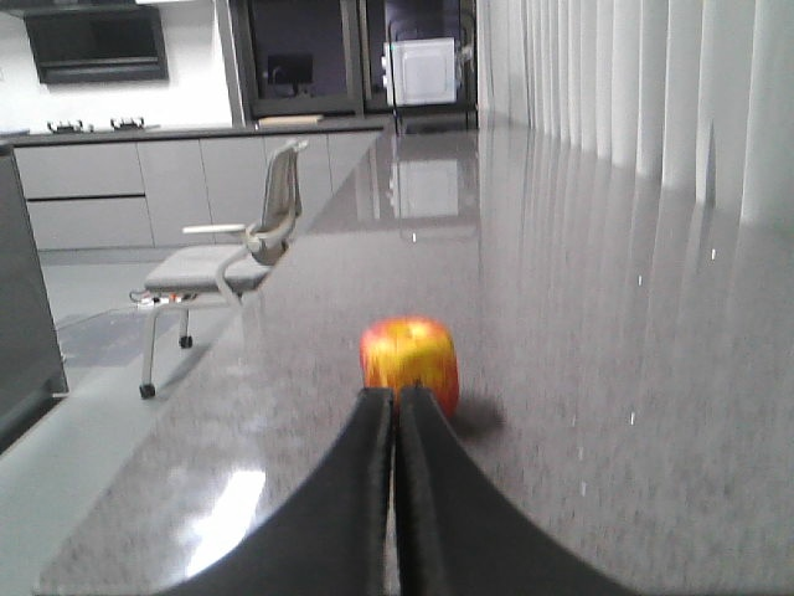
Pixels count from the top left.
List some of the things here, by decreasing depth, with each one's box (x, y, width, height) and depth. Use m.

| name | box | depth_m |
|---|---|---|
| white curtain | [478, 0, 316, 232] | 1.073 |
| red and yellow apple | [360, 315, 99, 102] | 0.380 |

